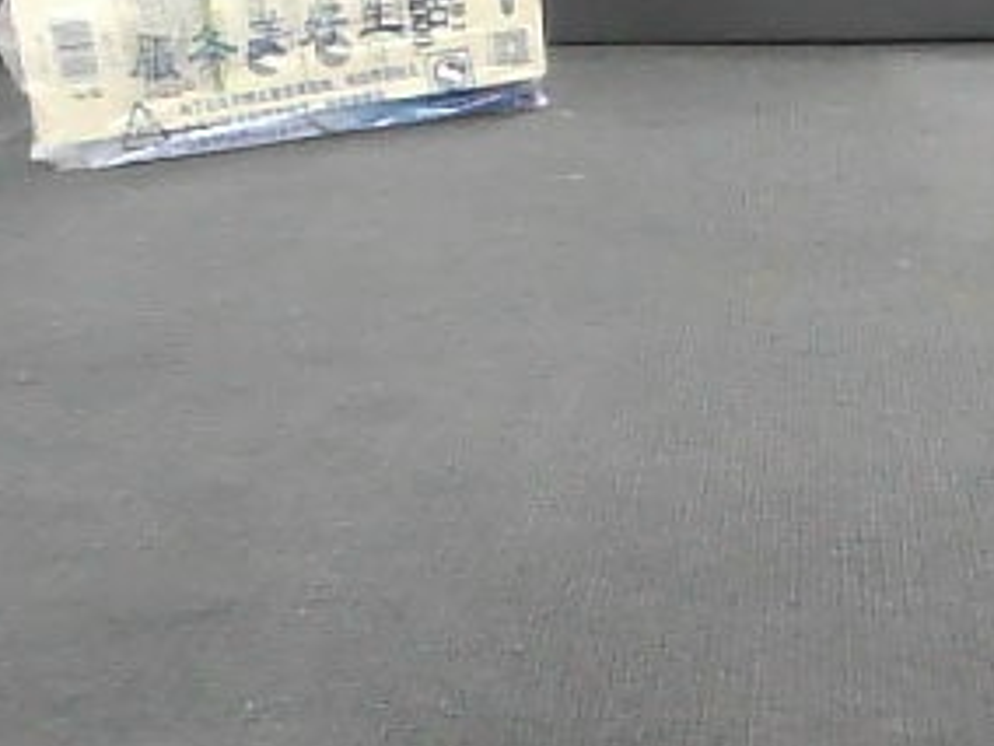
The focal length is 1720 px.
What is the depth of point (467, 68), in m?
0.835
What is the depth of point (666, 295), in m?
0.597
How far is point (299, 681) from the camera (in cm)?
36.1
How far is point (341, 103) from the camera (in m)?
0.812
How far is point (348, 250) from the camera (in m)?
0.650
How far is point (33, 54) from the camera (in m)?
0.749
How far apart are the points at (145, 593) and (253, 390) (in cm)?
13.1
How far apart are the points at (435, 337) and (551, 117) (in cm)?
31.4
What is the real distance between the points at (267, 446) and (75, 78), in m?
0.369
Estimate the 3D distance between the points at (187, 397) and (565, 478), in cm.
13.3
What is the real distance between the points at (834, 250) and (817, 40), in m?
0.376
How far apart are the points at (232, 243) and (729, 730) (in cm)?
39.8
